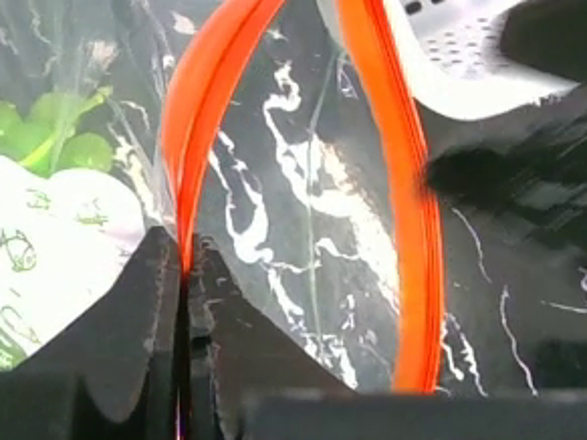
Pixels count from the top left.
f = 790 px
Input: Need to know if point (327, 110) is further from the camera than point (65, 41).
a. Yes b. No
Output: a.
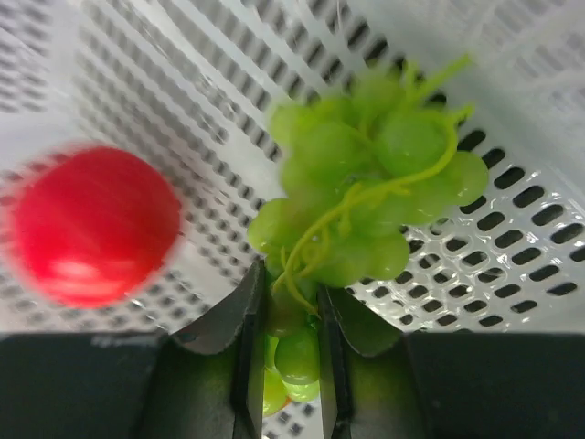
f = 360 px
Input: Need to know if point (333, 77) is further from the camera than point (316, 367).
a. Yes b. No
Output: a.
